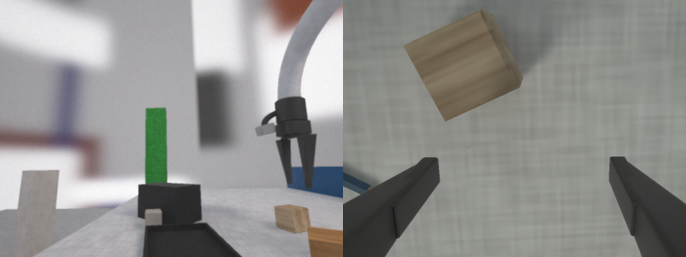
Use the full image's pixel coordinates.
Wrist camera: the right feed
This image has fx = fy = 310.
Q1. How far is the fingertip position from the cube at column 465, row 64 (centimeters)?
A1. about 6.3 centimeters

